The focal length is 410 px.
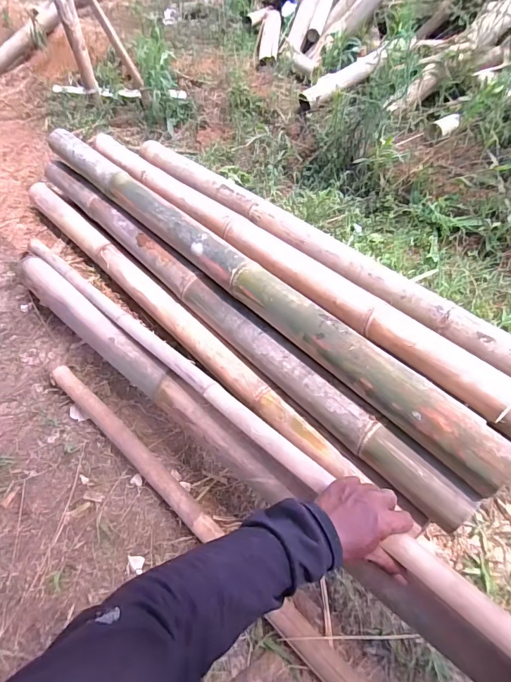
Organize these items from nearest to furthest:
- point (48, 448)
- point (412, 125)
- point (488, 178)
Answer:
1. point (48, 448)
2. point (488, 178)
3. point (412, 125)

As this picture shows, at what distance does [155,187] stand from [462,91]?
1.171m

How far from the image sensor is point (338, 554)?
17.45 inches

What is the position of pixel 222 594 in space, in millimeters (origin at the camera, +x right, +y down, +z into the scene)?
(-27, 212, 339)

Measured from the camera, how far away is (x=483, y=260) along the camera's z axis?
3.710 feet

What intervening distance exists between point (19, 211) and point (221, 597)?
1.598m

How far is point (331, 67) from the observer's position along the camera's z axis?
174.0 centimetres

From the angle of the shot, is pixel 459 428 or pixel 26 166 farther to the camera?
pixel 26 166

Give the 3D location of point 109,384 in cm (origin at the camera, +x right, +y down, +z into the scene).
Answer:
(-33.5, 9.9, 93.0)

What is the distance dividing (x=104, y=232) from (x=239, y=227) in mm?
395

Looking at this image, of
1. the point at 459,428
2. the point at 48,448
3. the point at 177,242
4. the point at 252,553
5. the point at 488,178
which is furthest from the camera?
the point at 488,178

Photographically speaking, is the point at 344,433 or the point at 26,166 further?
the point at 26,166

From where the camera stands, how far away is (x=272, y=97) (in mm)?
1663

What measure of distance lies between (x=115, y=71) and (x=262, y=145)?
1167 millimetres

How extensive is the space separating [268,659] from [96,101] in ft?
7.900

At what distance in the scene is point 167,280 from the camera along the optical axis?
38.60 inches

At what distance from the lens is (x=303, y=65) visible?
1.740 meters

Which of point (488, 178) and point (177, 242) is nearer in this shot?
point (177, 242)

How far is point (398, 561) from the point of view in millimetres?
476

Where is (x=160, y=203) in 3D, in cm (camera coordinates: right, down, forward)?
(-24.1, -34.6, 102.4)

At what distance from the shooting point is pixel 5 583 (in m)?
0.668

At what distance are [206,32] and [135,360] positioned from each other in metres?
2.139

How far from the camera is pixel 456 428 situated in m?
0.587
